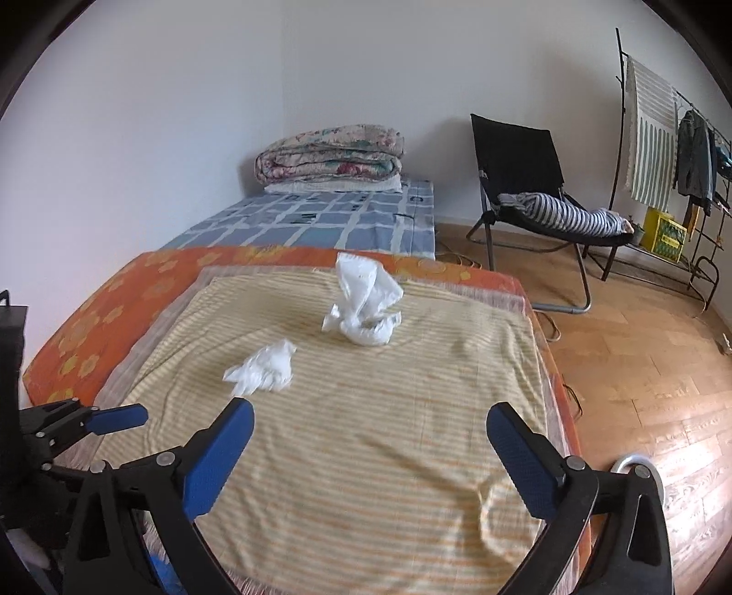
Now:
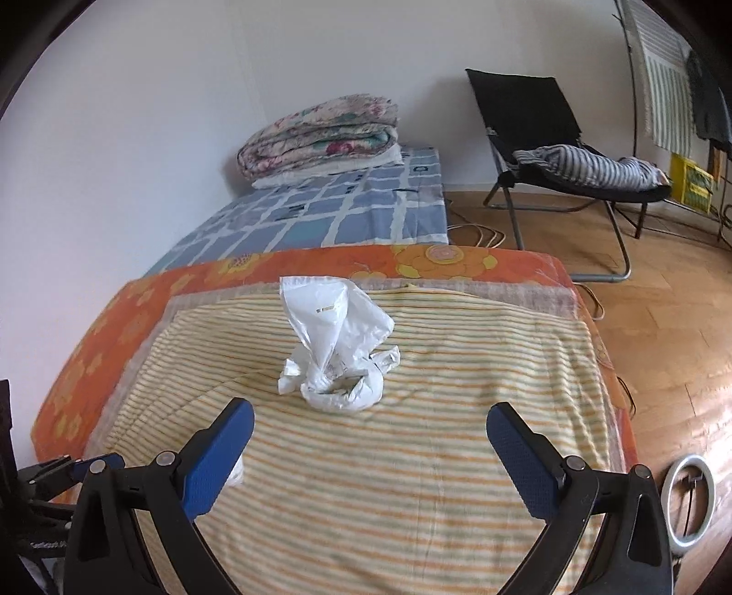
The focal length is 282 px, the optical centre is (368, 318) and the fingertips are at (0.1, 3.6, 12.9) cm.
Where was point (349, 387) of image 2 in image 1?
[373, 326]
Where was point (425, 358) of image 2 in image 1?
[416, 323]
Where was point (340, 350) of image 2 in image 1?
[369, 303]
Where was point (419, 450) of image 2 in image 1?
[414, 370]
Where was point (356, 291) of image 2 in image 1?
[382, 269]
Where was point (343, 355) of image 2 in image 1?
[370, 306]
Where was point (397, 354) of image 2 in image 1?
[400, 317]
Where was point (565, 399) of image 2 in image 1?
[510, 357]
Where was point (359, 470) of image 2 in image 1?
[375, 380]
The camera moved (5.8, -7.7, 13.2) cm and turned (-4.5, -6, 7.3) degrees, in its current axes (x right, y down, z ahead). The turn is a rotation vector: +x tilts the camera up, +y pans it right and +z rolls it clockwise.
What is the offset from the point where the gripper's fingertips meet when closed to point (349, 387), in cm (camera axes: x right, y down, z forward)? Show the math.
Match in image 1: (373, 326)
Lens distortion: small
With the camera's turn undone = (373, 326) rotated by (4.5, 6, -7.3) degrees = (402, 301)
Parallax in y = 301 - 387 = -86 px
Pixels from centre = 301 - 318 = -17 px
Depth = (focal length * move down - pixels from centre * move ahead) / parallax = (282 * (-7.7) - (-17) * 13.2) / (-86) = (-2171.4 - (-224.4)) / (-86) = -1947 / (-86) = 22.6 cm
Right of the camera = (x - centre x) * depth / focal length = (349 - 368) * 22.6 / 282 = -1.5 cm
Down from the camera = (y - centre y) * depth / focal length = (387 - 318) * 22.6 / 282 = 5.5 cm
Offset = (right, down, depth) - fingertips = (-1.5, 5.5, 22.6) - (0.1, 3.6, 12.9) = (-1.6, 1.9, 9.7) cm
Between the fingers? no
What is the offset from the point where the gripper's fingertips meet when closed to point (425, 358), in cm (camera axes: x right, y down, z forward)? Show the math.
Match in image 1: (416, 323)
Lens distortion: small
With the camera's turn undone = (416, 323) rotated by (4.5, 6, -7.3) degrees = (446, 292)
Parallax in y = 292 - 358 = -66 px
Pixels from centre = 292 - 318 = -26 px
Depth = (focal length * move down - pixels from centre * move ahead) / parallax = (282 * (-7.7) - (-26) * 13.2) / (-66) = (-2171.4 - (-343.2)) / (-66) = -1828.2 / (-66) = 27.7 cm
Right of the camera = (x - centre x) * depth / focal length = (425 - 368) * 27.7 / 282 = 5.6 cm
Down from the camera = (y - centre y) * depth / focal length = (358 - 318) * 27.7 / 282 = 3.9 cm
Offset = (right, down, depth) - fingertips = (5.6, 3.9, 27.7) - (0.1, 3.6, 12.9) = (5.5, 0.3, 14.8) cm
Between the fingers? no
